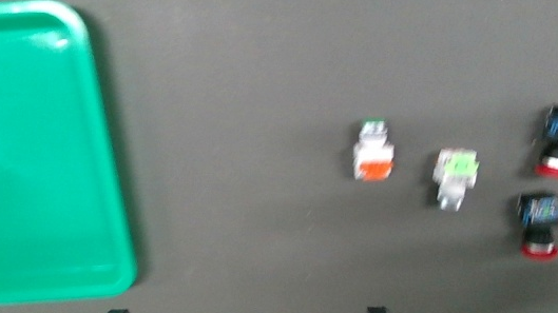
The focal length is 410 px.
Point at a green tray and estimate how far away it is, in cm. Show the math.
Pixel: (20, 156)
Edge pixels: (19, 1), (38, 301)
Apparent size = sqrt((38 - 19)^2 + (301 - 1)^2) = 301 px
True size: about 34.1 cm
Depth = focal length * true size / apparent size = 410 * 34.1 / 301 = 46.4 cm
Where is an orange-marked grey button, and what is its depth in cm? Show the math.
Pixel: (374, 152)
Edge pixels: (373, 119), (373, 180)
Apparent size = 180 - 119 = 61 px
True size: about 6.7 cm
Depth = focal length * true size / apparent size = 410 * 6.7 / 61 = 45.0 cm
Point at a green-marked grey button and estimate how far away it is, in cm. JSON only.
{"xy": [455, 170], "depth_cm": 44.7}
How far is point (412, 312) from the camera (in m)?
0.537
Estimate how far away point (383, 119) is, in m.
0.457
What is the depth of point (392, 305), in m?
0.533
